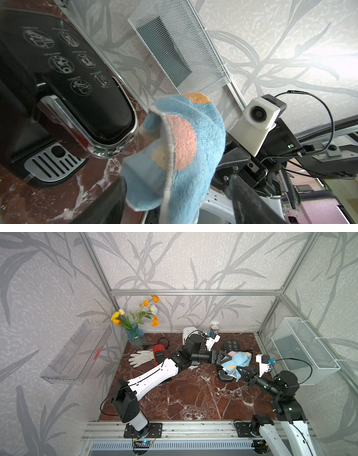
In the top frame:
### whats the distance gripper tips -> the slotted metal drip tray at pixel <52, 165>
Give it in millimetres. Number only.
317

